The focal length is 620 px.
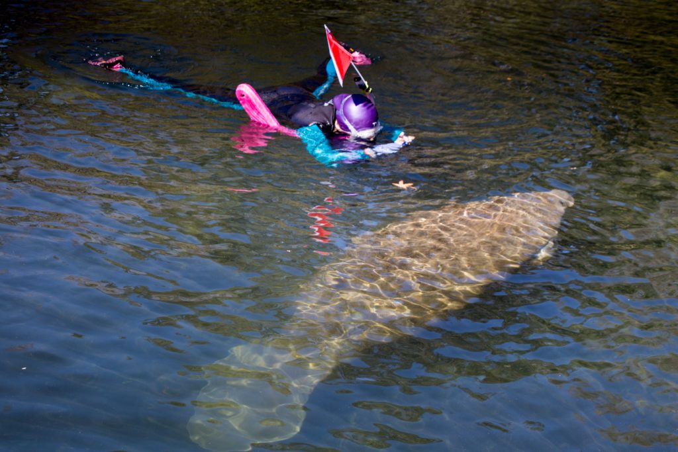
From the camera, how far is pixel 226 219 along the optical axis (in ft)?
18.5

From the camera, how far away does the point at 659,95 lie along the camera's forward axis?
32.8ft

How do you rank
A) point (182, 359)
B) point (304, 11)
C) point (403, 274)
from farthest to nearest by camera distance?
point (304, 11)
point (403, 274)
point (182, 359)

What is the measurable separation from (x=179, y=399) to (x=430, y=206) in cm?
370

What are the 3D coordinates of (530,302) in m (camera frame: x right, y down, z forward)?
(1.51, 0.60, 4.86)

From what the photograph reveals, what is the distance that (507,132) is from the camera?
8398mm

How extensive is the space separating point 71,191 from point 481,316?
12.5ft

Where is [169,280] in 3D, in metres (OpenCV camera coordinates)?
(-1.26, 0.41, 4.59)

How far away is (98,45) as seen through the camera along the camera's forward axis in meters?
10.3

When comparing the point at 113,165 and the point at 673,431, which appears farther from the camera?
the point at 113,165

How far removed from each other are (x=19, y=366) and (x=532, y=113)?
7.70 metres

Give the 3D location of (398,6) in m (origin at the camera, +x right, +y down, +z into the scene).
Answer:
(1.42, -5.21, 14.67)

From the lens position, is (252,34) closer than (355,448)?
No

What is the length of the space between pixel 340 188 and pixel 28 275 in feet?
11.0

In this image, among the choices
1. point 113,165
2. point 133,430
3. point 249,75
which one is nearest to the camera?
point 133,430

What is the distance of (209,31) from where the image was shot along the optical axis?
1165cm

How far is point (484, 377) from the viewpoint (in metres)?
3.99

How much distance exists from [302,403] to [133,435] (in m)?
0.98

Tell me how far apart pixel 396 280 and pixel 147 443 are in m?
2.55

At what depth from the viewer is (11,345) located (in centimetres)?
367

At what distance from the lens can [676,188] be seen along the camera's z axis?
7.03 metres

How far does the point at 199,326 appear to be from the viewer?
4.15m

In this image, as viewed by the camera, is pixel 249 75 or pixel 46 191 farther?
pixel 249 75
